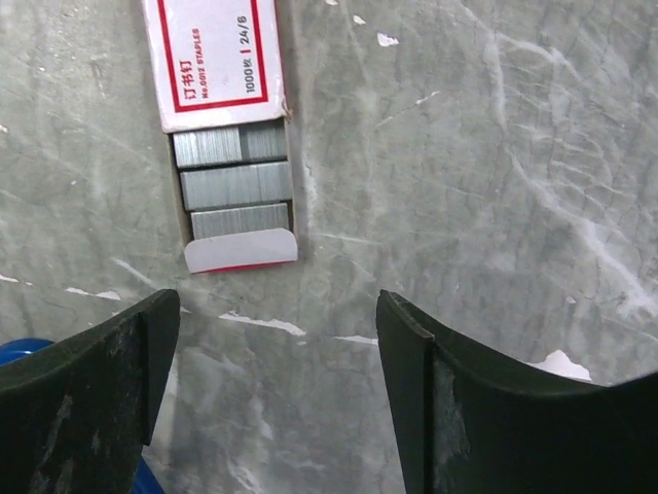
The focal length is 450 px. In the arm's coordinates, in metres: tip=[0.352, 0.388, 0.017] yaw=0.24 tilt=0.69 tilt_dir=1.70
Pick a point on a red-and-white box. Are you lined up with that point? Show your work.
Red-and-white box: at (214, 38)
Going straight down, the gripper lands at: (275, 294)
Offset right in the picture ≈ -0.018 m
Offset up in the picture ≈ 0.079 m
Picture right, in the arm's axes = (cos(yaw), sin(yaw)) = (cos(0.24), sin(0.24)) = (0.971, 0.238)
Picture up, in the arm's axes = (-sin(yaw), cos(yaw)) = (-0.238, 0.971)
Move = offset right * picture right + offset up * picture up = -0.018 * (0.971, 0.238) + 0.079 * (-0.238, 0.971) = (-0.036, 0.072) m
Target = tip + move = (0.352, 0.388) + (-0.036, 0.072) = (0.316, 0.460) m
Distance to move = sqrt((-0.036)^2 + 0.072^2) = 0.080 m
Lined up (within 0.02 m)? 0.080 >= 0.02, so no
